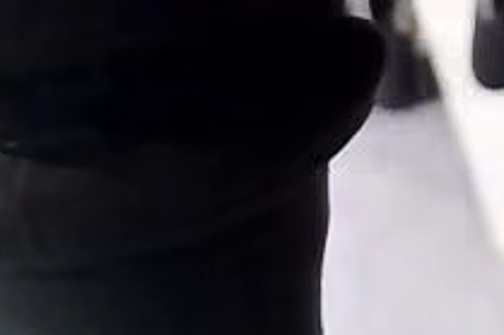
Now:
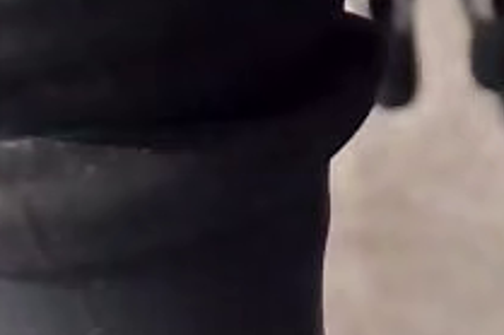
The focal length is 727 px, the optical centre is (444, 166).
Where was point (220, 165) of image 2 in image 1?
on the gripper
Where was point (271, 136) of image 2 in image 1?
on the gripper
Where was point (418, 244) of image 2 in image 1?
out of view
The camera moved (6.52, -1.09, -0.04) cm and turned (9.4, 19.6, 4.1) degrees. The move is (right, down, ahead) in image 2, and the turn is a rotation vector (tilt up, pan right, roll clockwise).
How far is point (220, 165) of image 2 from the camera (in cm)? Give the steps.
In image 1: it moves with the camera, so can't triangulate
Depth ≈ 5.3 cm
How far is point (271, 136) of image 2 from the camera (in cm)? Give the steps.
In image 1: it moves with the camera, so can't triangulate
Depth ≈ 5.6 cm
